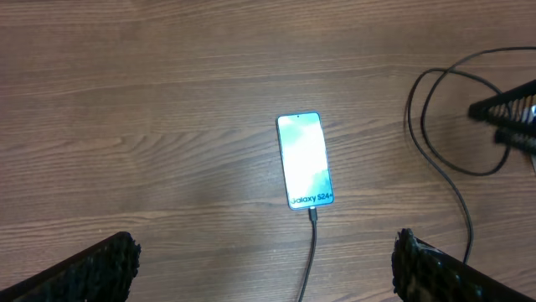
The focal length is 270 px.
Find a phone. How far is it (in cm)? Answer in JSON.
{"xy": [302, 143], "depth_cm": 46.1}
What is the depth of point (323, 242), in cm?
44.6
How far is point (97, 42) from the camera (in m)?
0.470
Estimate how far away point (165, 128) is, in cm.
45.4
